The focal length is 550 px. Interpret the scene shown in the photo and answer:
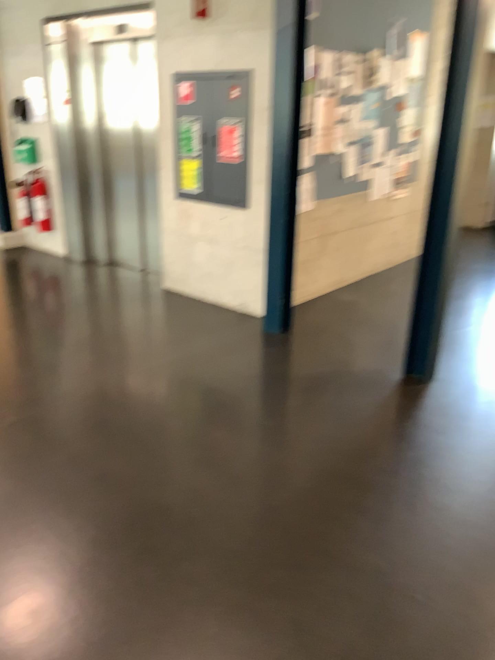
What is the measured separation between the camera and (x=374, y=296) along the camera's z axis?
491cm

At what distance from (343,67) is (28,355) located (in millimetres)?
3211

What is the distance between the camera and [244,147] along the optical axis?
13.4 ft

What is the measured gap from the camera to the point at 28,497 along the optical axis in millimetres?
2289

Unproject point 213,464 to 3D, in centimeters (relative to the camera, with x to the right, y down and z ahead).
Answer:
(-15, 65, 255)

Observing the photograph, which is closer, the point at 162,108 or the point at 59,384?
the point at 59,384

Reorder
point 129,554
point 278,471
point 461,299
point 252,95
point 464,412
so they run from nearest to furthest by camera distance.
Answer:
point 129,554 < point 278,471 < point 464,412 < point 252,95 < point 461,299

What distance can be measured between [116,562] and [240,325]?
8.04 ft

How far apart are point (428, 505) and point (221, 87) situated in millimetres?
3210

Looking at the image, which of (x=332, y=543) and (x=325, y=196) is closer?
(x=332, y=543)

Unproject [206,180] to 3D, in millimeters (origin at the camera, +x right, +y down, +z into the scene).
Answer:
(-323, -1143, 4438)

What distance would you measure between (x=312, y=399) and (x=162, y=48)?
10.2ft

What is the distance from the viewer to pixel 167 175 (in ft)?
15.5

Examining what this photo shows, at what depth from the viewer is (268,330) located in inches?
158

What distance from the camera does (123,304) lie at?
462cm

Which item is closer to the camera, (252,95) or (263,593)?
(263,593)

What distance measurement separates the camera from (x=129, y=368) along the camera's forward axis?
3467 millimetres

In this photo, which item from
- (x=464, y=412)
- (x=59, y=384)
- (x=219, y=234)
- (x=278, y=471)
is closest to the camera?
(x=278, y=471)

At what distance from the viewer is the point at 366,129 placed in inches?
195

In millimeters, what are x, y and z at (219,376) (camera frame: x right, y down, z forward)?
(-167, 329, 3385)

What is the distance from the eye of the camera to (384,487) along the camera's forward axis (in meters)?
2.42

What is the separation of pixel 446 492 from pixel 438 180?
170cm

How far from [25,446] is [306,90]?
3089mm
